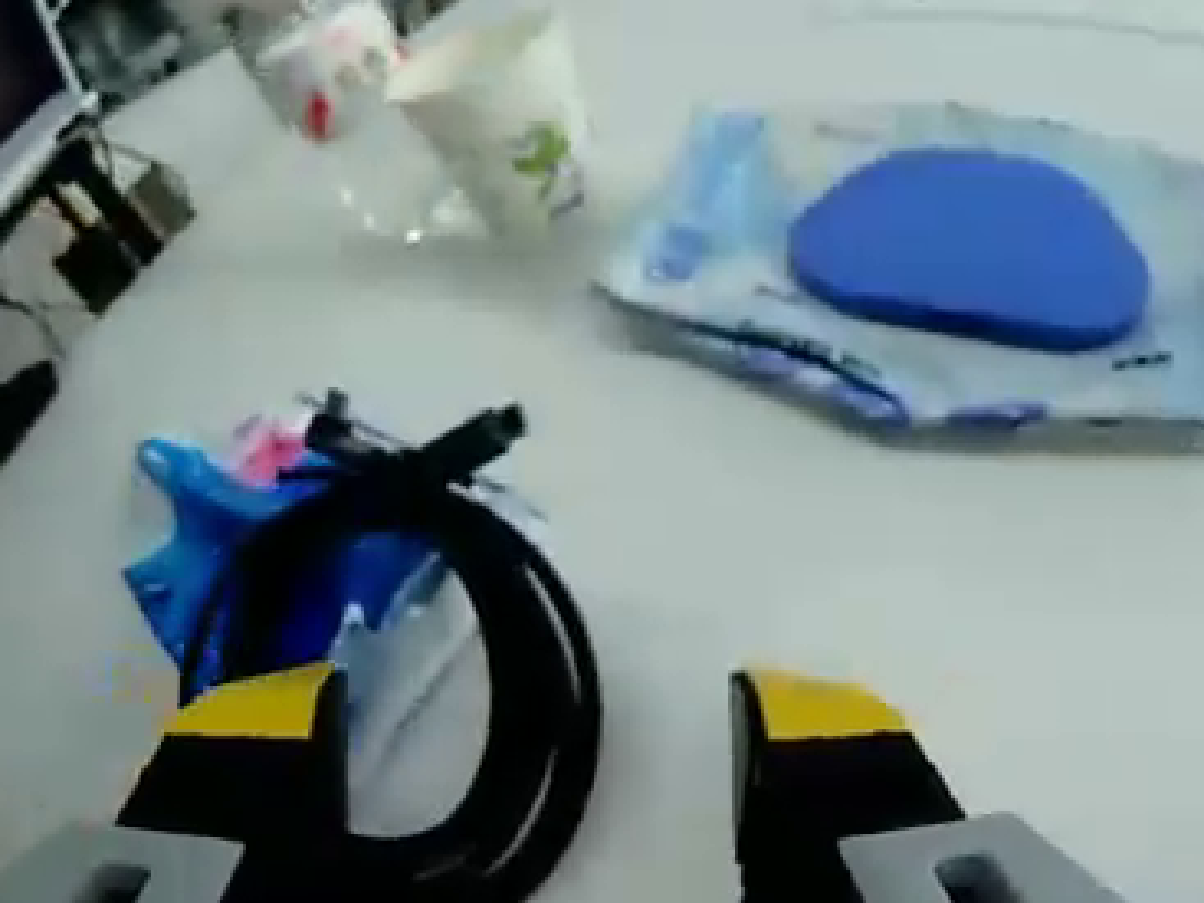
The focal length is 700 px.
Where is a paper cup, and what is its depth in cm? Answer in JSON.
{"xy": [493, 93], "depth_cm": 21.8}
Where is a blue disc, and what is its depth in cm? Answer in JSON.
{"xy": [959, 241], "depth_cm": 16.6}
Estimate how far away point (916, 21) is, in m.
0.286
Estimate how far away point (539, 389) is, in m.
0.217
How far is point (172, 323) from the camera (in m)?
0.397
